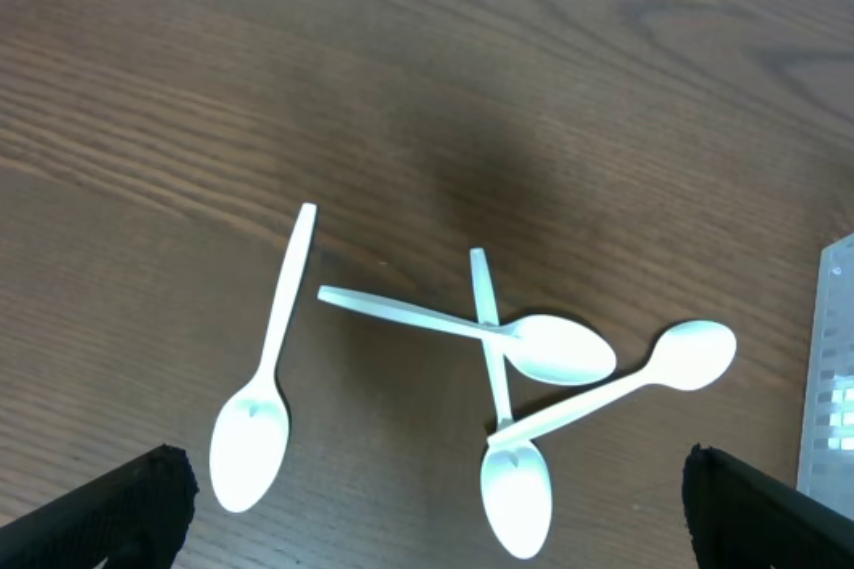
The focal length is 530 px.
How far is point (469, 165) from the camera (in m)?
0.331
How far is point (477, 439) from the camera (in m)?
0.284
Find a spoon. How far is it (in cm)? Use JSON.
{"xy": [252, 427], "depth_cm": 26.5}
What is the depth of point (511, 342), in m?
0.293
